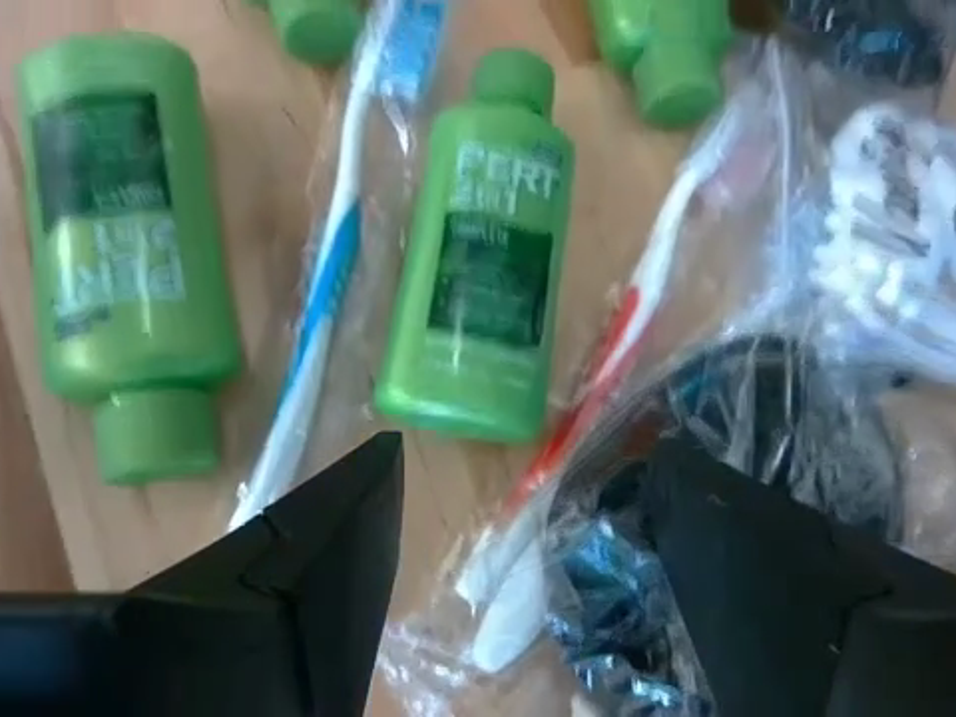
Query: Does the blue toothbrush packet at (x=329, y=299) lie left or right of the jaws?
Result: I'd say left.
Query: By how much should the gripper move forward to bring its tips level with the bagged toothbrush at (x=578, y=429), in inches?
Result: Roughly 2.1 in ahead of the tips.
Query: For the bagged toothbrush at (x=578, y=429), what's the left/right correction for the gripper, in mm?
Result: About 17 mm to the right, I think.
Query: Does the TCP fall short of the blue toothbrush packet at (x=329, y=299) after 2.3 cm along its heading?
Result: Yes.
